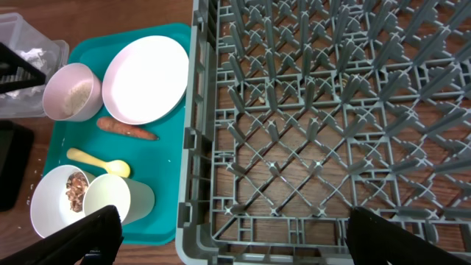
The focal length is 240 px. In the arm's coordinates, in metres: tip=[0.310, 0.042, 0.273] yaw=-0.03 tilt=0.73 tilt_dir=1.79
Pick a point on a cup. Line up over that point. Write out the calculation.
Cup: pixel (115, 191)
Where the gripper would land: (273, 204)
Error right in the picture ~ -0.216 m
Error up in the picture ~ 0.016 m
Picture right, in the arm's axes = (cos(yaw), sin(yaw)) = (cos(-0.03), sin(-0.03)) = (1.000, -0.030)
Picture up, in the arm's axes = (-sin(yaw), cos(yaw)) = (0.030, 1.000)
Move = error right * picture right + error up * picture up = -0.216 * (1.000, -0.030) + 0.016 * (0.030, 1.000) = (-0.216, 0.022) m
Target = tip + move = (0.310, 0.042) + (-0.216, 0.022) = (0.094, 0.064) m
Length of the move = sqrt((-0.216)**2 + 0.022**2) = 0.217 m
Lined up before moving (within 0.02 m)? 0.217 >= 0.02, so no
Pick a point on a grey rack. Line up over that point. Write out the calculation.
Grey rack: pixel (327, 125)
Where the gripper would land: (273, 204)
Error right in the picture ~ 0.086 m
Error up in the picture ~ 0.116 m
Picture right, in the arm's axes = (cos(yaw), sin(yaw)) = (cos(-0.03), sin(-0.03)) = (1.000, -0.030)
Picture up, in the arm's axes = (-sin(yaw), cos(yaw)) = (0.030, 1.000)
Move = error right * picture right + error up * picture up = 0.086 * (1.000, -0.030) + 0.116 * (0.030, 1.000) = (0.089, 0.113) m
Target = tip + move = (0.310, 0.042) + (0.089, 0.113) = (0.399, 0.155) m
Length of the move = sqrt(0.089**2 + 0.113**2) = 0.144 m
Lined up before moving (within 0.02 m)? 0.144 >= 0.02, so no
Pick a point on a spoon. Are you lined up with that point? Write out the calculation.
Spoon: pixel (116, 168)
Where the gripper would land: (273, 204)
Error right in the picture ~ -0.273 m
Error up in the picture ~ 0.057 m
Picture right, in the arm's axes = (cos(yaw), sin(yaw)) = (cos(-0.03), sin(-0.03)) = (1.000, -0.030)
Picture up, in the arm's axes = (-sin(yaw), cos(yaw)) = (0.030, 1.000)
Move = error right * picture right + error up * picture up = -0.273 * (1.000, -0.030) + 0.057 * (0.030, 1.000) = (-0.271, 0.065) m
Target = tip + move = (0.310, 0.042) + (-0.271, 0.065) = (0.039, 0.107) m
Length of the move = sqrt((-0.271)**2 + 0.065**2) = 0.279 m
Lined up (within 0.02 m)? 0.279 >= 0.02, so no
